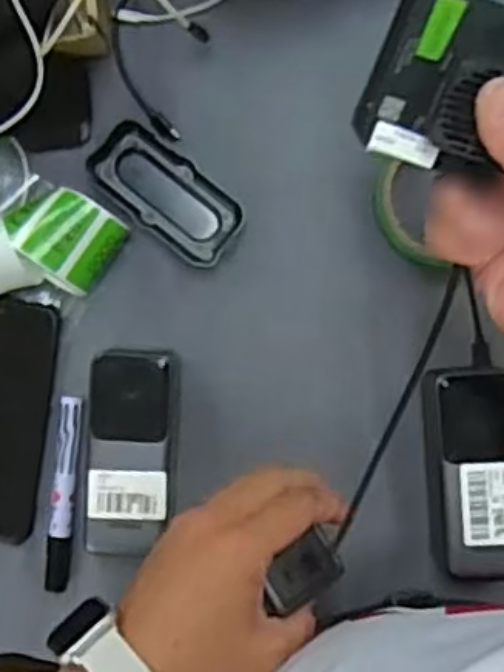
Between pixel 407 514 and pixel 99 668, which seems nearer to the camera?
pixel 99 668

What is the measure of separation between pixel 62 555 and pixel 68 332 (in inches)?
5.96

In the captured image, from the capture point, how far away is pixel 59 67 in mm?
618

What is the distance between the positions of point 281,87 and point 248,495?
280 millimetres

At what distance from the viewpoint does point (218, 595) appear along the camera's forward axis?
0.451 m

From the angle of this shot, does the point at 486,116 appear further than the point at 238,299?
No

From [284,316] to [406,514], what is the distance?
0.507ft

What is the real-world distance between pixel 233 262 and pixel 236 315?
3.6 cm

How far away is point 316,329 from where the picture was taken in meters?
0.621

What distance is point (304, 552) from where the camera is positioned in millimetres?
488

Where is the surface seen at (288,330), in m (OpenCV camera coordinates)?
(0.025, -0.004, 0.622)

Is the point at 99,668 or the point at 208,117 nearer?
the point at 99,668

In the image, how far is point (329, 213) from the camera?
60.9 cm

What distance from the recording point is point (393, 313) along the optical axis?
0.614 meters

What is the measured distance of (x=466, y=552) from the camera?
57.3 cm

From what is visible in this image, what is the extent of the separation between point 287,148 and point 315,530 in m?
0.256

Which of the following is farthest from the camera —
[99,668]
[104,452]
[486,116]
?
[104,452]

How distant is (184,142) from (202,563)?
0.293 m

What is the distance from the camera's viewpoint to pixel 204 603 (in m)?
0.449

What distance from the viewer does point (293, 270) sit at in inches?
24.25

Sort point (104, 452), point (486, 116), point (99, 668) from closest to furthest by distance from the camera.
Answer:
point (486, 116)
point (99, 668)
point (104, 452)

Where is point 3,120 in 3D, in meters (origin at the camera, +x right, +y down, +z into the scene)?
(-0.153, -0.133, 0.548)

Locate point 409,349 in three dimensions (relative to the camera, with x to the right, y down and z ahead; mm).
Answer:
(104, 8, 613)
